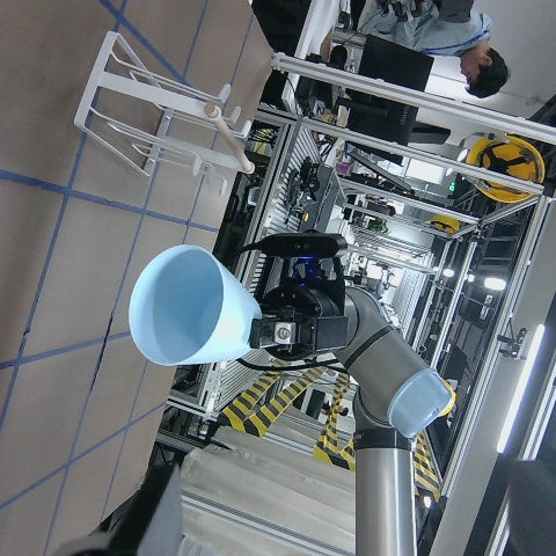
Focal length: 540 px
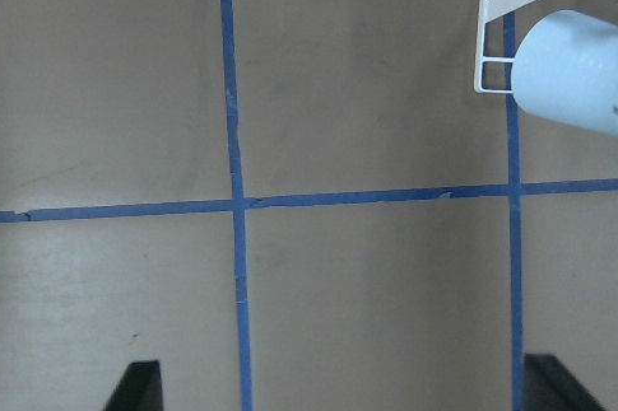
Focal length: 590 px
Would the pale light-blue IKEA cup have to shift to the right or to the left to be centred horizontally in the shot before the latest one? Right.
